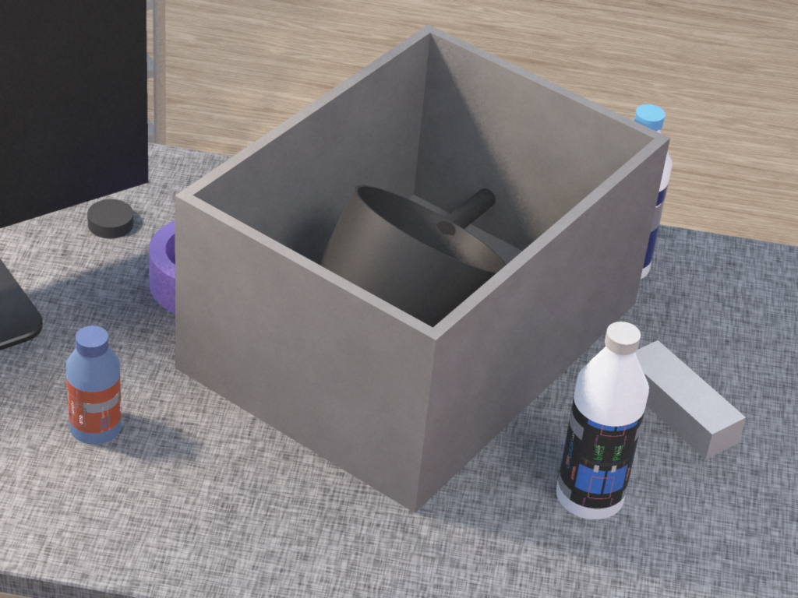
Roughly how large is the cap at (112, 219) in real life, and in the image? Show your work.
Actual size ≈ 4.8 cm
Opposite edges: (87, 219), (132, 219)
Size in the image = 132 - 87 = 45 px
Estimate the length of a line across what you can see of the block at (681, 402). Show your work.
Actual size ≈ 5.6 cm
Opposite edges: (665, 421), (702, 379)
Size in the image = √((702 - 665)² + (421 - 379)²) = 56 px
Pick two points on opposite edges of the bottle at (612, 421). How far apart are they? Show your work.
Actual size ≈ 6.5 cm
Opposite edges: (570, 412), (640, 428)
Size in the image = √((640 - 570)² + (428 - 412)²) = 72 px
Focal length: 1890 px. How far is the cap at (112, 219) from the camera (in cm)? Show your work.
Depth = focal length · actual size / size in the image = 1890 · 4.8 / 45 = 201.6 cm
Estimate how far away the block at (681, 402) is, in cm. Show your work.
Depth = focal length · actual size / size in the image = 1890 · 5.6 / 56 = 189.0 cm
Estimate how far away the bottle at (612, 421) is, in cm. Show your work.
Depth = focal length · actual size / size in the image = 1890 · 6.5 / 72 = 170.6 cm
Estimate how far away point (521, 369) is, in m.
1.84
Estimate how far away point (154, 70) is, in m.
3.11
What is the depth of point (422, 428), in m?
1.70
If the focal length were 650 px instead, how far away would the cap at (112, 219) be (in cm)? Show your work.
Depth = focal length · actual size / size in the image = 650 · 4.8 / 45 = 69.3 cm
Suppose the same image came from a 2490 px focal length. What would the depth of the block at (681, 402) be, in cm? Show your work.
Depth = focal length · actual size / size in the image = 2490 · 5.6 / 56 = 249.0 cm
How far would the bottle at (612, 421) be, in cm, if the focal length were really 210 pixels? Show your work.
Depth = focal length · actual size / size in the image = 210 · 6.5 / 72 = 19.0 cm
